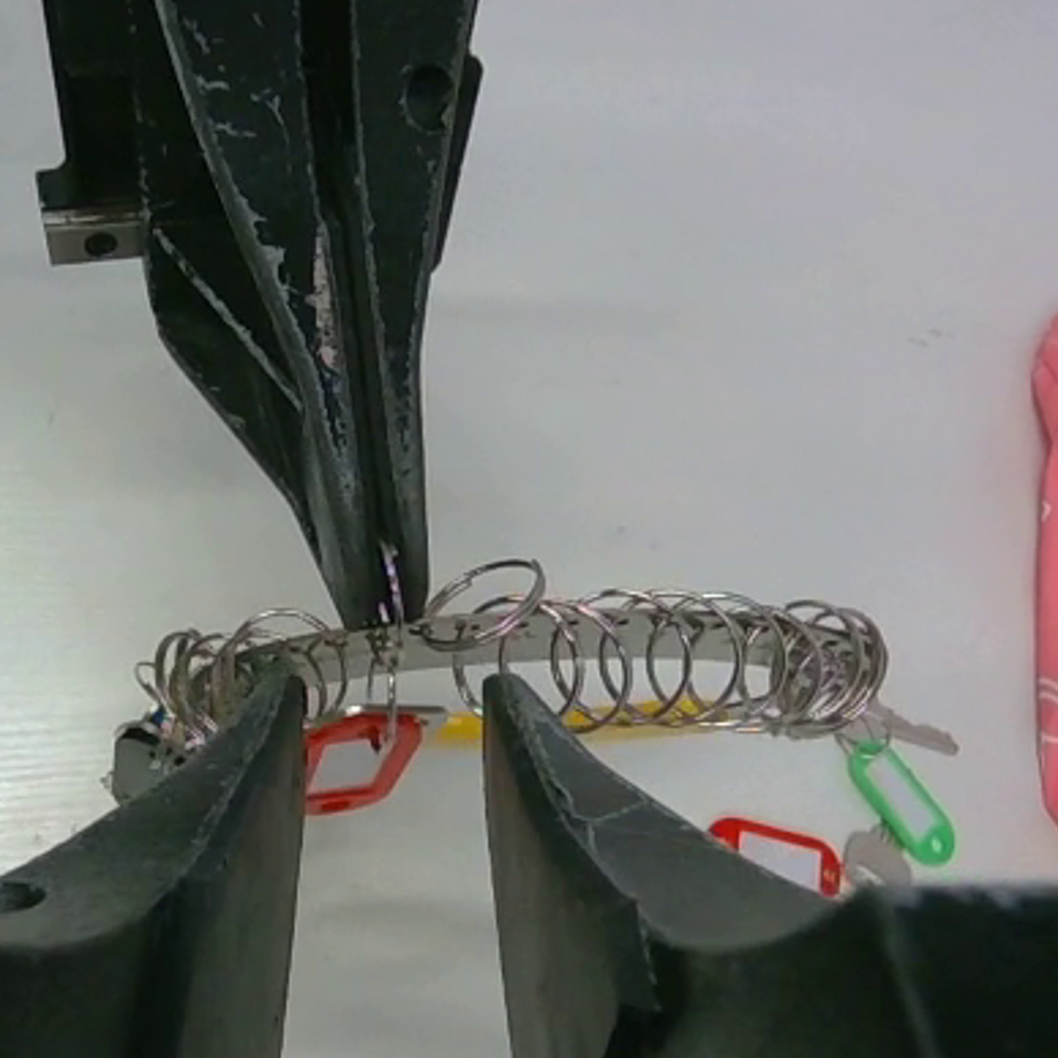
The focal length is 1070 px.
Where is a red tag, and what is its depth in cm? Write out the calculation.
Pixel: (800, 857)
Edge pixels: (714, 820), (839, 875)
Size in the image = sqrt((839 - 714)^2 + (875 - 820)^2) = 137 px
Physical size ≈ 4.6 cm
Distance = focal length * physical size / size in the image = 1070 * 4.6 / 137 = 35.9 cm
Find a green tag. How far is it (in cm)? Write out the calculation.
Pixel: (895, 789)
Edge pixels: (859, 745), (947, 860)
Size in the image = sqrt((947 - 859)^2 + (860 - 745)^2) = 145 px
Physical size ≈ 4.8 cm
Distance = focal length * physical size / size in the image = 1070 * 4.8 / 145 = 35.4 cm
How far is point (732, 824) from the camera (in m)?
0.356
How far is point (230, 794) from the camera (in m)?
0.098
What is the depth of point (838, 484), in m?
0.439
